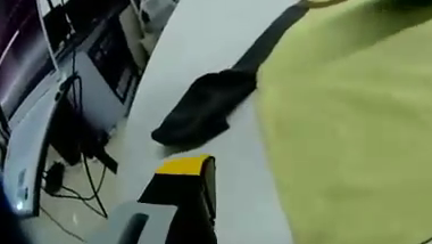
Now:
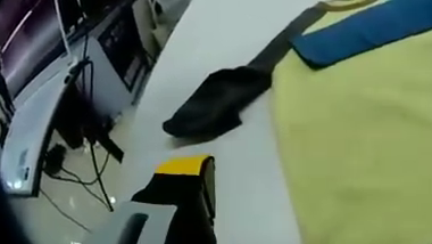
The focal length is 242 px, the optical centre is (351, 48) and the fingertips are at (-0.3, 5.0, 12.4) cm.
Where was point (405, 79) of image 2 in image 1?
[393, 72]
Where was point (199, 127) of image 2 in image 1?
[187, 134]
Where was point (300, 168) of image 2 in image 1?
[290, 168]
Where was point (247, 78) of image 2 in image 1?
[232, 81]
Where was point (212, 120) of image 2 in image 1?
[199, 126]
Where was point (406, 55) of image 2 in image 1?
[393, 48]
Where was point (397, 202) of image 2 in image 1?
[389, 198]
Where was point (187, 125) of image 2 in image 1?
[175, 134]
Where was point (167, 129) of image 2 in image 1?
[156, 138]
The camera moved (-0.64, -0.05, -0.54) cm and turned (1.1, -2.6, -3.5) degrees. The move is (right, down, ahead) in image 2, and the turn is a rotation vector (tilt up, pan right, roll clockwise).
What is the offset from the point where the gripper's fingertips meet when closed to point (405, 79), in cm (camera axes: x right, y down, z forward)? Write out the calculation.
Match in image 1: (393, 72)
Lens distortion: small
Without the rotation = (393, 72) rotated by (-1.1, 2.6, 3.5) degrees = (403, 80)
Shift in x = 403 - 405 = -2 px, too small to triangulate
Depth by eye ≈ 27.7 cm
Right of the camera = (x - centre x) × depth / focal length = (405 - 351) × 27.7 / 242 = 6.2 cm
Down from the camera = (y - centre y) × depth / focal length = (79 - 48) × 27.7 / 242 = 3.5 cm
From the fingertips = (right, down, depth) - fingertips = (6.2, 3.5, 27.7) - (-0.3, 5.0, 12.4) = (6.5, -1.5, 15.3) cm
Between the fingers? no
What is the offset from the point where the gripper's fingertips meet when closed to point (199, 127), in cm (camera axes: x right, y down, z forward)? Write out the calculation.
Match in image 1: (187, 134)
Lens distortion: too large to triangulate
Depth by eye ≈ 23.1 cm
Right of the camera ≈ -17.7 cm
Down from the camera ≈ 9.2 cm
From the fingertips = (right, down, depth) - fingertips = (-17.7, 9.2, 23.1) - (-0.3, 5.0, 12.4) = (-17.4, 4.2, 10.7) cm
Between the fingers? no
